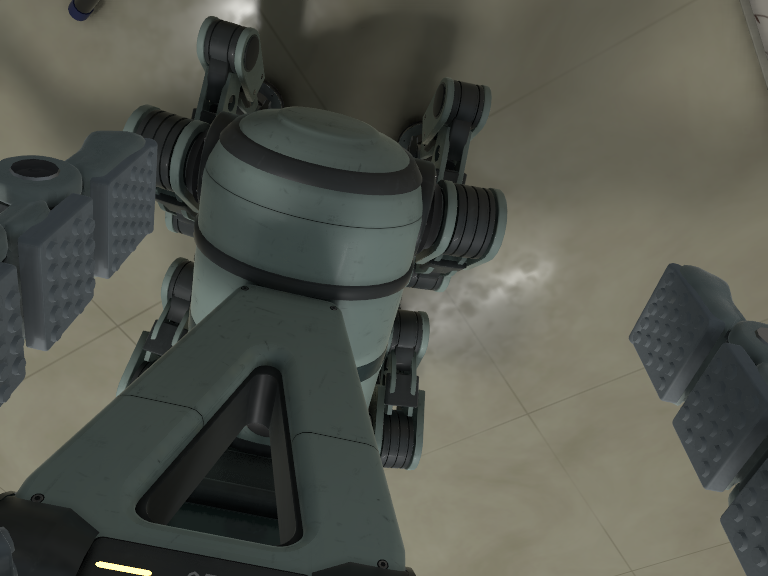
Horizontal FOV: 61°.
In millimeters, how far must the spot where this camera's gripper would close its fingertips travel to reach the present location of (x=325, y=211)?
522

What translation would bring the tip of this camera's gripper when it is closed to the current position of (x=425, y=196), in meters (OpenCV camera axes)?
(0.041, -0.094, 0.584)

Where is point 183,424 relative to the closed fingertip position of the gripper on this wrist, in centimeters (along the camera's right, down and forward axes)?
(-16.8, 12.0, 37.3)

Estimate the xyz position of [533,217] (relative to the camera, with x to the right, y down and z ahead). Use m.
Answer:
(0.257, -0.121, 1.111)

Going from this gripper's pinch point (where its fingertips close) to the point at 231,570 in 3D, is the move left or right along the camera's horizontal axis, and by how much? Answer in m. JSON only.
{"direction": "left", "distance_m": 0.106}

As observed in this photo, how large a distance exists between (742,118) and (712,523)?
3.178 ft

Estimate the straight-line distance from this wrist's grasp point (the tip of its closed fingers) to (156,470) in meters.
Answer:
0.411

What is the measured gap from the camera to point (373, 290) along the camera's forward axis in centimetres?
72.6

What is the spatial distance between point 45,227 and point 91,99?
1069 mm

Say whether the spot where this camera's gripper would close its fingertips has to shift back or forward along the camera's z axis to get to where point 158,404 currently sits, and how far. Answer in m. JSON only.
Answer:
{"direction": "forward", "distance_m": 0.382}

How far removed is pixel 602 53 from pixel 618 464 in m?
0.881

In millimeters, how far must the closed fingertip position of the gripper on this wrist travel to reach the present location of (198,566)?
356

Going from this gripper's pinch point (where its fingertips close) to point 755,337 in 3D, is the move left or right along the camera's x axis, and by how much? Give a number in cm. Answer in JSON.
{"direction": "right", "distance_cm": 6.6}

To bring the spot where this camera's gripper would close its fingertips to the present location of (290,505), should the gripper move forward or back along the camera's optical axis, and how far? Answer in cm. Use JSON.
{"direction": "forward", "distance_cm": 36.8}

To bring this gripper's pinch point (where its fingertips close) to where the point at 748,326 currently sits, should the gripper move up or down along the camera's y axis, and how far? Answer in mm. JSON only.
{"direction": "down", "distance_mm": 18}

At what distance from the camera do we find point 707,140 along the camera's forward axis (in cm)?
102.5

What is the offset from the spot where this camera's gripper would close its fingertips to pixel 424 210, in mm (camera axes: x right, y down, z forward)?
(40, -78, 583)

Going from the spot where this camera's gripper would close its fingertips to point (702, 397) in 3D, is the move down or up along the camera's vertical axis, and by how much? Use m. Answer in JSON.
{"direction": "down", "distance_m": 0.031}

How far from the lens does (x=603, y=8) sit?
3.055 feet

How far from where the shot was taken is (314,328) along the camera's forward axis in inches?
26.15
